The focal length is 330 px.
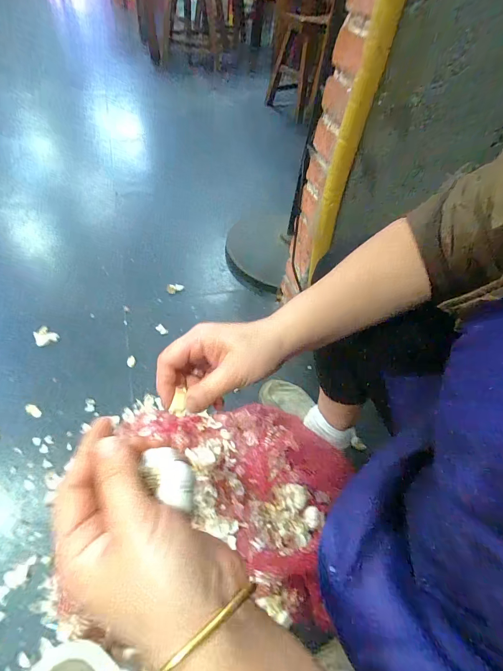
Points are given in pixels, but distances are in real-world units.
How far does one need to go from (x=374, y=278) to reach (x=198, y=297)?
0.711 metres

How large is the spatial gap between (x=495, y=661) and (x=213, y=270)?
991mm

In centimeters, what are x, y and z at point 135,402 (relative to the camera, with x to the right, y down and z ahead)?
(-26.8, 15.4, 75.9)

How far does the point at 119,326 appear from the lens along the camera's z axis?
897mm

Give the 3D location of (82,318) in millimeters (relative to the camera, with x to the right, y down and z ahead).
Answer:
(-465, -46, 909)

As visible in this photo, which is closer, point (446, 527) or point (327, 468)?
point (446, 527)

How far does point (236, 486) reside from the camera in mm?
623

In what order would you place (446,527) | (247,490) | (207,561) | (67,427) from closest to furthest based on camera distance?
(207,561)
(446,527)
(247,490)
(67,427)

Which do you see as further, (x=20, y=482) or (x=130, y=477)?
(x=20, y=482)

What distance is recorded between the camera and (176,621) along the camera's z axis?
0.147 meters

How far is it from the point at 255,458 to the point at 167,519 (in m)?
0.497

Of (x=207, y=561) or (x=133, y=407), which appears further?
(x=133, y=407)

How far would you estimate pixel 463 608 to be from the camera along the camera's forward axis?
28.0 centimetres

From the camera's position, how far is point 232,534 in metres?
0.540

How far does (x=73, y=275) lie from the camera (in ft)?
3.402

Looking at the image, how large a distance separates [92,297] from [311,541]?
0.846m

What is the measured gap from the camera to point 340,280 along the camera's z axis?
333 millimetres

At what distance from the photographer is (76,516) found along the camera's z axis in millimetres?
181

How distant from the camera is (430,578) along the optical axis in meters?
0.305

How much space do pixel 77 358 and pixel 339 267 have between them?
71.4cm

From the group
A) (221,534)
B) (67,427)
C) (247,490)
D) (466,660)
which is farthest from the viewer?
(67,427)

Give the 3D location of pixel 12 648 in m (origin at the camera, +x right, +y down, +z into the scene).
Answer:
(-0.365, 0.478, 0.499)

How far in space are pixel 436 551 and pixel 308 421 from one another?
35.7 centimetres
